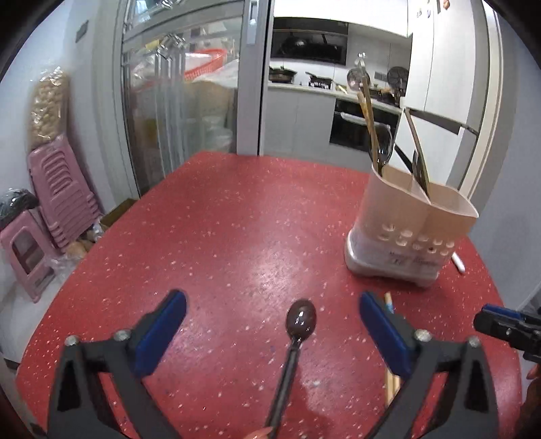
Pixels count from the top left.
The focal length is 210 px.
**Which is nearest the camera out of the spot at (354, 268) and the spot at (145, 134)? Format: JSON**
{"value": "spot at (354, 268)"}

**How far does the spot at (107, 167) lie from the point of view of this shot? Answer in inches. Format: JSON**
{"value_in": 31.5}

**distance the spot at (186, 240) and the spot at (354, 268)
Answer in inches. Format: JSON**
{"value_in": 10.6}

